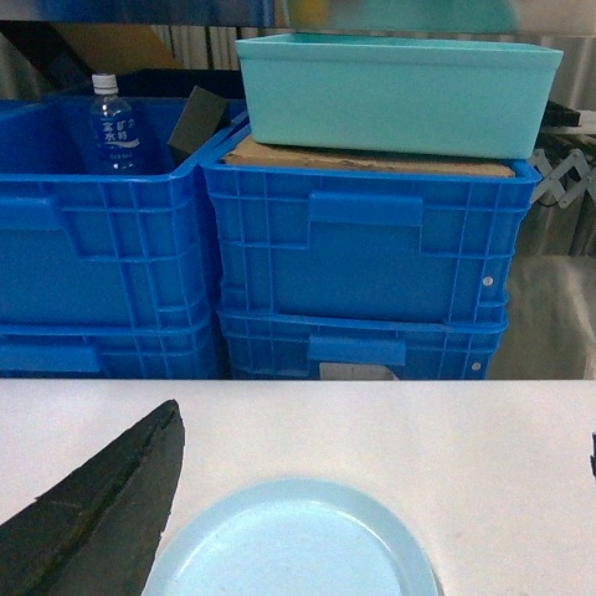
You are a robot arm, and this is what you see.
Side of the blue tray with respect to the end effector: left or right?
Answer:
left
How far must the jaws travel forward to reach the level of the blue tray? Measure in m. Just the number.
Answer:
0.144
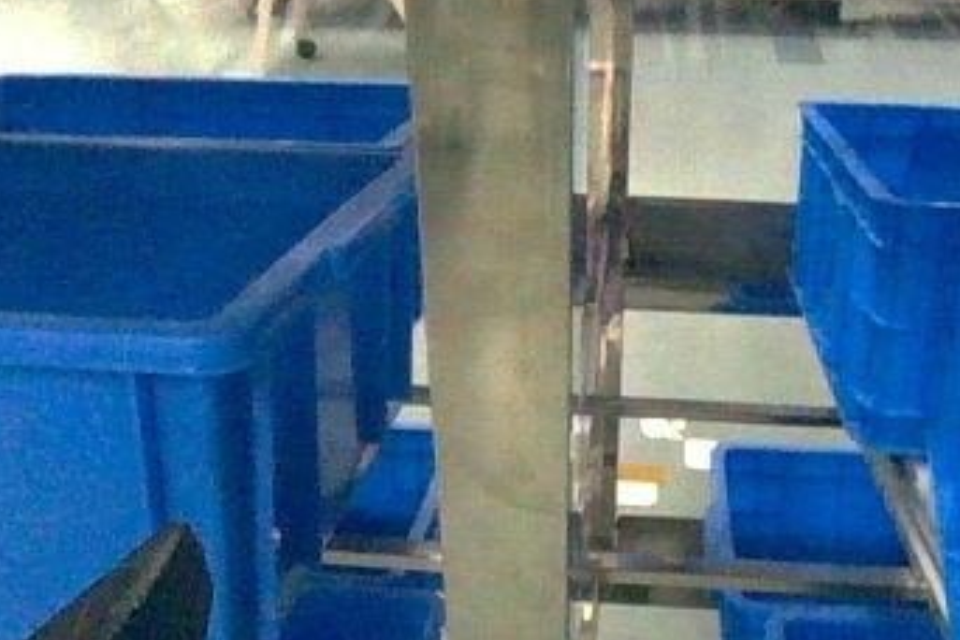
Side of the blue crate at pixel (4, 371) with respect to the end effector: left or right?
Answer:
left
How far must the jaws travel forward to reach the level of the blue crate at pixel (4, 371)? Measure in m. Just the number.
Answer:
0.268
